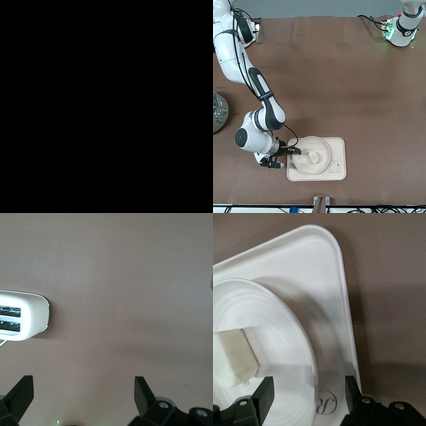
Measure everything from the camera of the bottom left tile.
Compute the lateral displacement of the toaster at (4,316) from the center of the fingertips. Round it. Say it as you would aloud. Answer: twenty-five centimetres left
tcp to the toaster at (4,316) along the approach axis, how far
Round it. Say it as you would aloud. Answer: thirty-three centimetres
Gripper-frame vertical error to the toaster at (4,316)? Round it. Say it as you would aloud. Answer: five centimetres up
